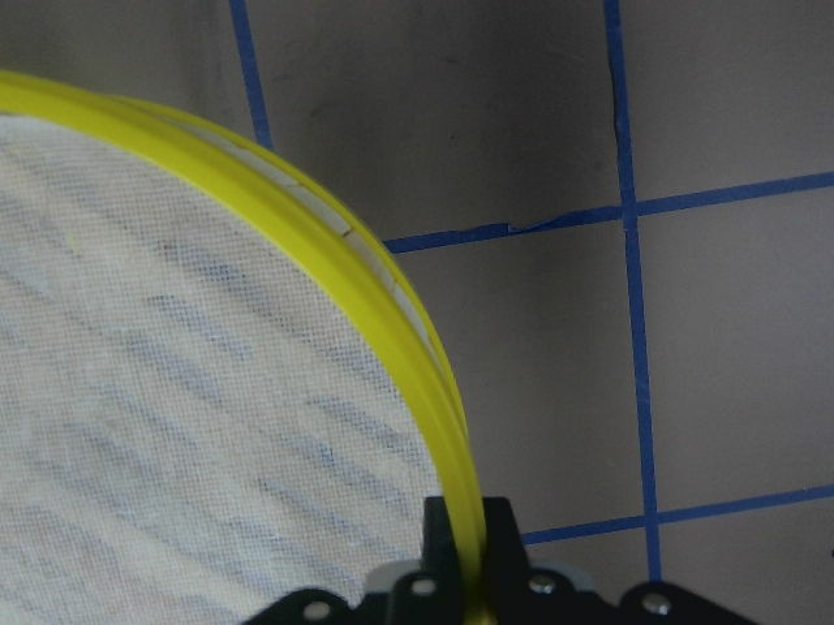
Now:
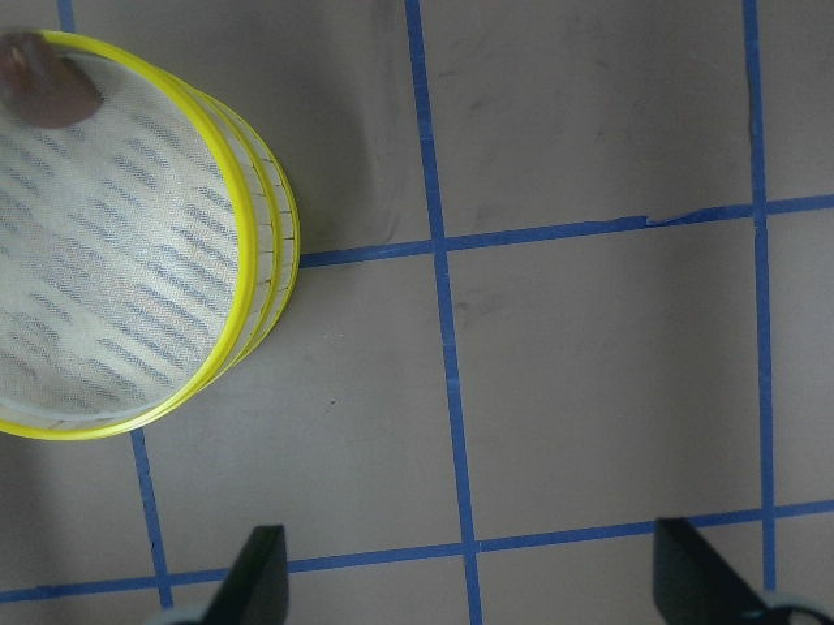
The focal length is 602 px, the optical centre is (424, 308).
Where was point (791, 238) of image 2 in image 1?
[664, 240]
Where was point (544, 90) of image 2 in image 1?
[389, 91]
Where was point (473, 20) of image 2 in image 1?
[306, 17]
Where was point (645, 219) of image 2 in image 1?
[507, 226]
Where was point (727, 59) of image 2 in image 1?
[587, 49]
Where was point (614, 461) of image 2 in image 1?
[489, 475]
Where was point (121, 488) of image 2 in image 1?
out of view
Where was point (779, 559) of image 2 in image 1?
[665, 564]
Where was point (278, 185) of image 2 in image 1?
hidden
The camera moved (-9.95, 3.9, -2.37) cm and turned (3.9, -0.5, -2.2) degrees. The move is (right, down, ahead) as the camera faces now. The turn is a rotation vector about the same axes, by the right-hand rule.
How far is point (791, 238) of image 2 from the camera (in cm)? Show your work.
Same point in image 1: (664, 240)
Lens distortion: small
Without the rotation = (664, 240) rotated by (-3.9, 0.5, 2.2) degrees = (671, 290)
Parallax in x = 671 - 791 = -120 px
Pixels from centre = 671 - 424 = 247 px
Depth = (focal length * move right - pixels from centre * move ahead) / parallax = (602 * (-9.95) - 247 * (-2.37)) / (-120) = (-5989.9 - (-585.39)) / (-120) = -5404.51 / (-120) = 45.0 cm
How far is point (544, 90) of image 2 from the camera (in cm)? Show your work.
Same point in image 1: (389, 91)
Lens distortion: small
Without the rotation = (389, 91) rotated by (-3.9, 0.5, 2.2) degrees = (402, 135)
Parallax in x = 402 - 544 = -142 px
Pixels from centre = 402 - 424 = -22 px
Depth = (focal length * move right - pixels from centre * move ahead) / parallax = (602 * (-9.95) - (-22) * (-2.37)) / (-142) = (-5989.9 - 52.14) / (-142) = -6042.04 / (-142) = 42.5 cm
